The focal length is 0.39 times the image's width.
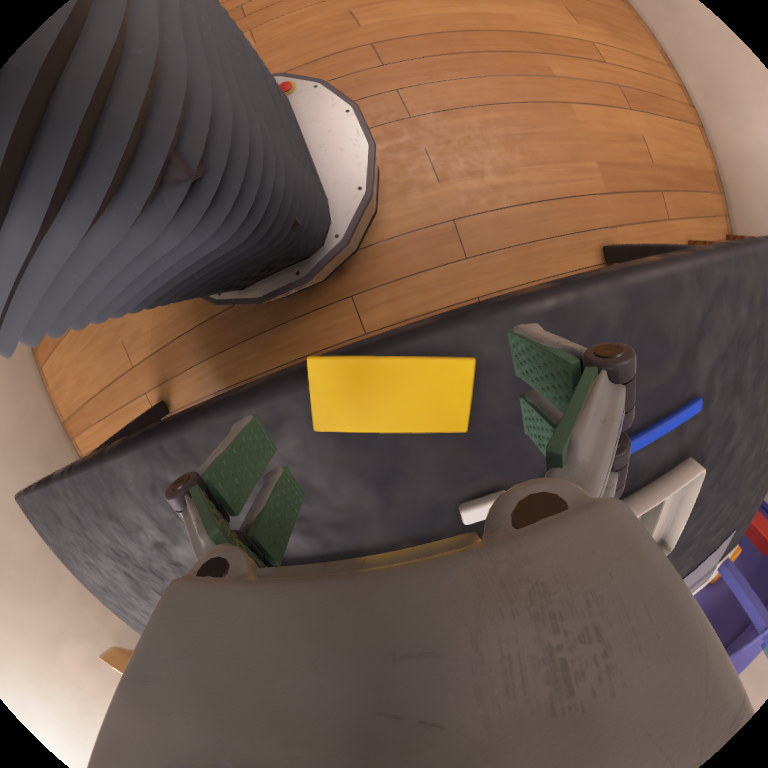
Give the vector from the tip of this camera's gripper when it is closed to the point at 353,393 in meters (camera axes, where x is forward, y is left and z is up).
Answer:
(0.033, 0.021, 0.013)

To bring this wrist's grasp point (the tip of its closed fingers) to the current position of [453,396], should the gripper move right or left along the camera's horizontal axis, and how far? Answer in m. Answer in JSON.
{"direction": "right", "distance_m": 0.033}

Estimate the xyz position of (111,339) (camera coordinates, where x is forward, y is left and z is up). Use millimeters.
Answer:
(879, 1145, 187)

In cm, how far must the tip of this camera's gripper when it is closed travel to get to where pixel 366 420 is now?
4.1

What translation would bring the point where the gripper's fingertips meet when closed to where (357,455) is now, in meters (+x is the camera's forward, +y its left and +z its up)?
(0.051, 0.021, -0.026)

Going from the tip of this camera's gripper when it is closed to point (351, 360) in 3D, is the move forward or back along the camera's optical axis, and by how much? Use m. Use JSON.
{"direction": "forward", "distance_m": 0.026}

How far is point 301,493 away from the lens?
0.139 m

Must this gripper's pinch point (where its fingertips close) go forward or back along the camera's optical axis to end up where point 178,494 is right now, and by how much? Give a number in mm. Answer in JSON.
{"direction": "back", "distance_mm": 52}

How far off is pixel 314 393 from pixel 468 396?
8.5 centimetres

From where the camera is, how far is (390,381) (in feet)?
0.518

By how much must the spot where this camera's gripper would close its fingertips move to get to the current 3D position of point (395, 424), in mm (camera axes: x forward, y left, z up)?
(39, -2, -5)

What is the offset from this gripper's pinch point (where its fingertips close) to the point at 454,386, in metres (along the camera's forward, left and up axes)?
(0.030, -0.034, 0.017)

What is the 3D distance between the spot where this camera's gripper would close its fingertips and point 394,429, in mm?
41

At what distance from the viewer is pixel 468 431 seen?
0.172 m

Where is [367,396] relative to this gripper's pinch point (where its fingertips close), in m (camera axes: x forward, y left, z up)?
(0.033, 0.013, 0.011)

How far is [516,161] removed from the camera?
2.195ft

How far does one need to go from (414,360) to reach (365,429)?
0.159 feet

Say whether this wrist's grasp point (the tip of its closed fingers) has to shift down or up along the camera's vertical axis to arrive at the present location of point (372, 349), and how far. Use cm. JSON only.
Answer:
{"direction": "up", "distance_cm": 3.6}

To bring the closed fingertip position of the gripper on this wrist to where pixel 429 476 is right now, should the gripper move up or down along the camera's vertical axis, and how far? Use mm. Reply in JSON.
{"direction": "down", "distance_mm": 41}

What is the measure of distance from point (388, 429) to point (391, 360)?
0.133 ft
